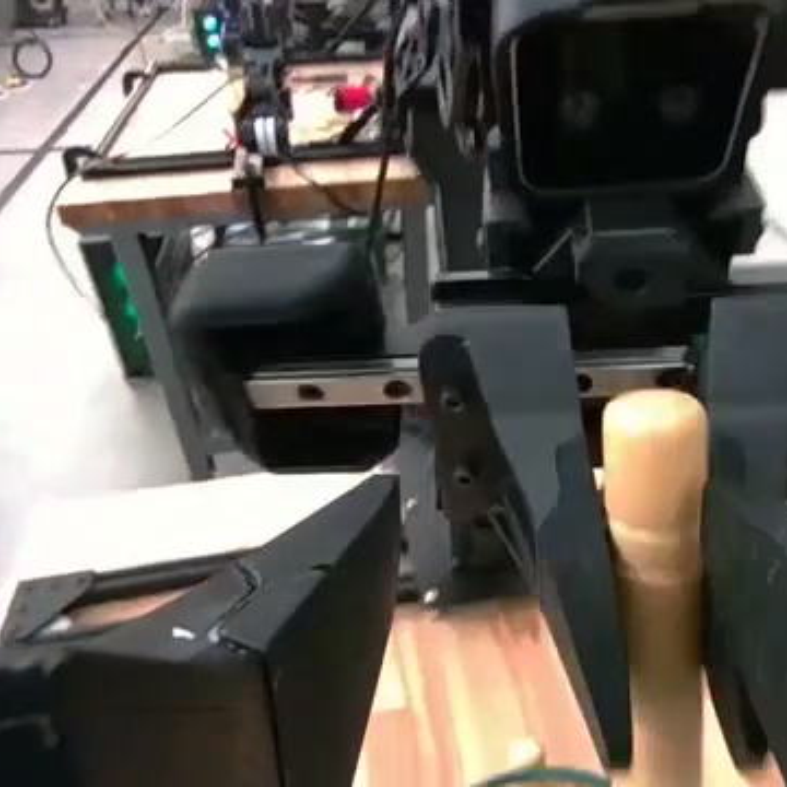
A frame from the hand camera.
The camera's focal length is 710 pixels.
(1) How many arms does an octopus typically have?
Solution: An octopus typically has eight arms.
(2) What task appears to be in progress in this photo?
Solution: A robotic gripper appears to be grasping a rounded wooden rod or handle above a work surface.
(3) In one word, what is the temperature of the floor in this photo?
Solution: Unknown
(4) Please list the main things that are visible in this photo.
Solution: The photo shows black gripper parts, a light wooden rod, a metal rail, a wood-patterned surface, and a background table with equipment and cables.
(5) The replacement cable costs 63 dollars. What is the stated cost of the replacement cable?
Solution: The replacement cable costs 63 dollars.
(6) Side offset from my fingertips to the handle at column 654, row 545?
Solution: right 16 millimetres
